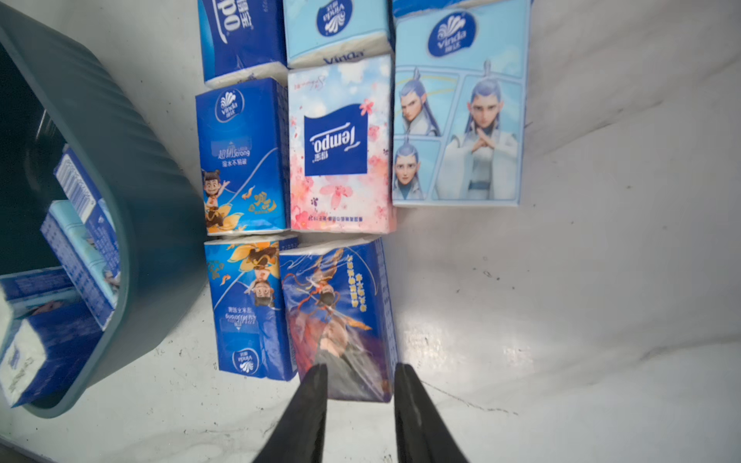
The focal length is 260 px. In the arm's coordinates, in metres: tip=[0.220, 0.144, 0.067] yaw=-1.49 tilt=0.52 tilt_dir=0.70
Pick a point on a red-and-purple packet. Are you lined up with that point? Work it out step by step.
Red-and-purple packet: pixel (336, 313)
Where the gripper would land: (379, 344)
Offset right in the image ~ -0.021 m
Offset up in the image ~ 0.012 m
Image right, in the arm's axes = (cos(yaw), sin(yaw)) = (cos(-1.49), sin(-1.49)) = (0.081, -0.997)
Image up, in the arm's axes = (-sin(yaw), cos(yaw)) = (0.997, 0.081)
Move = offset right * image right + offset up * image up = -0.021 * (0.081, -0.997) + 0.012 * (0.997, 0.081) = (0.010, 0.022) m
Goal = tip + move = (0.220, 0.144) + (0.010, 0.022) = (0.230, 0.166) m
Length of the move = sqrt(0.010**2 + 0.022**2) = 0.024 m
Lined up (within 0.02 m)? 0.024 >= 0.02, so no
